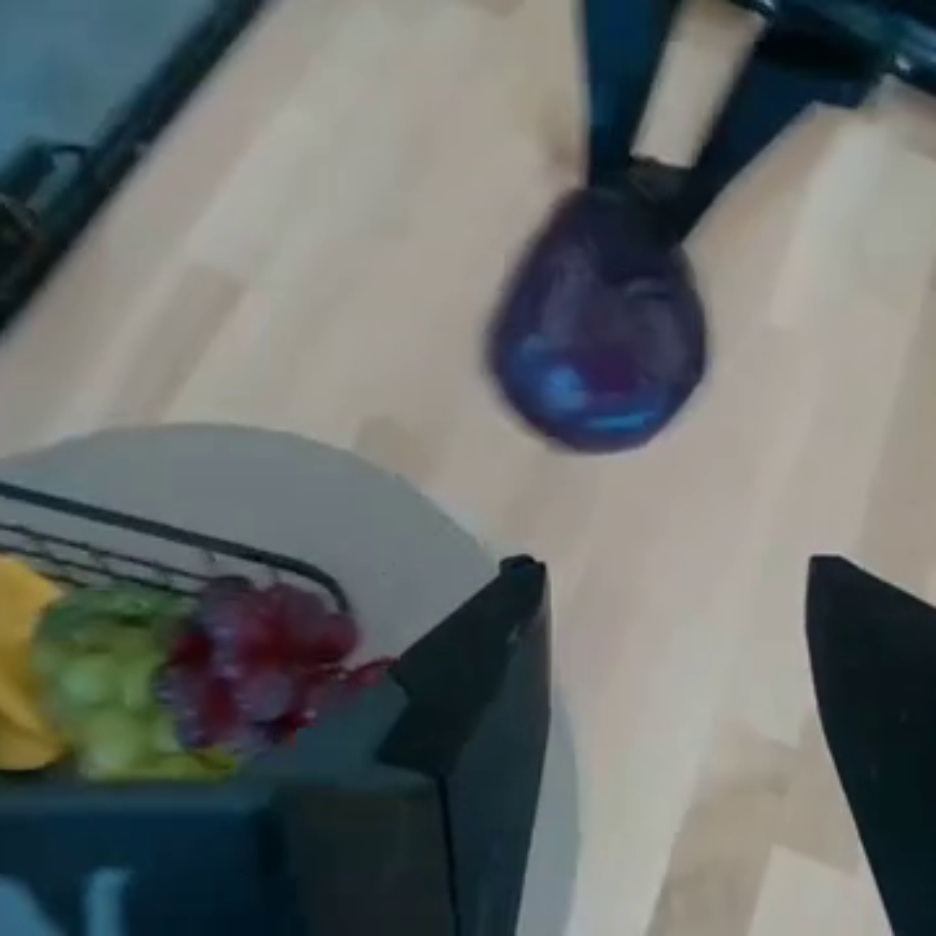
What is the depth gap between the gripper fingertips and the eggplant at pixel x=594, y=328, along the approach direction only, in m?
about 0.09 m
